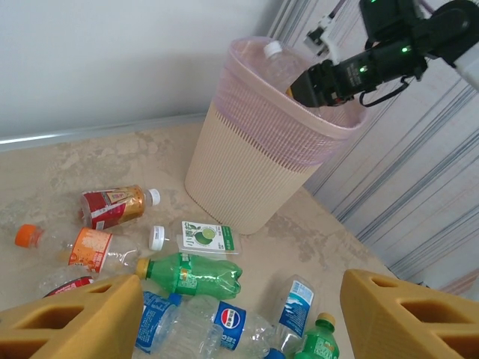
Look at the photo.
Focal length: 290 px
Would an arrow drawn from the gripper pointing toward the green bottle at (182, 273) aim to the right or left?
left
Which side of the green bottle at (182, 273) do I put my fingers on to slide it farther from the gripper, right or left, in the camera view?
right
